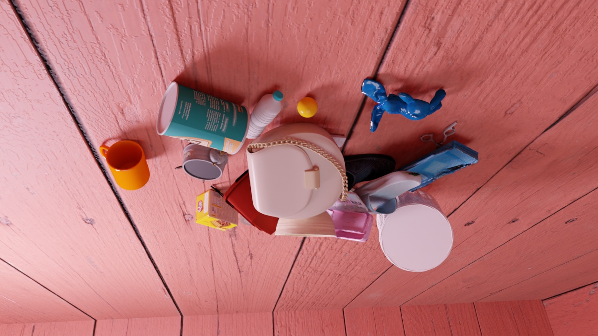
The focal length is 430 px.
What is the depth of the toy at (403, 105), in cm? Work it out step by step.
Edges: (372, 110), (446, 93)
Physical size ≈ 15.0 cm
Size in the image = √((446 − 372)² + (110 − 93)²) = 76 px
Distance from the camera = focal length × physical size ÷ size in the image = 430 × 15.0 ÷ 76 = 84.9 cm
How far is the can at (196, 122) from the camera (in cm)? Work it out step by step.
Edges: (159, 106), (247, 131)
Physical size ≈ 17.1 cm
Size in the image = √((247 − 159)² + (131 − 106)²) = 91 px
Distance from the camera = focal length × physical size ÷ size in the image = 430 × 17.1 ÷ 91 = 80.8 cm
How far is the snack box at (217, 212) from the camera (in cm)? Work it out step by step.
Edges: (195, 214), (238, 214)
Physical size ≈ 12.1 cm
Size in the image = 238 − 195 = 43 px
Distance from the camera = focal length × physical size ÷ size in the image = 430 × 12.1 ÷ 43 = 121.0 cm
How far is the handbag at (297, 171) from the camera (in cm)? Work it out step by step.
Edges: (247, 169), (345, 169)
Physical size ≈ 21.7 cm
Size in the image = 345 − 247 = 98 px
Distance from the camera = focal length × physical size ÷ size in the image = 430 × 21.7 ÷ 98 = 95.2 cm
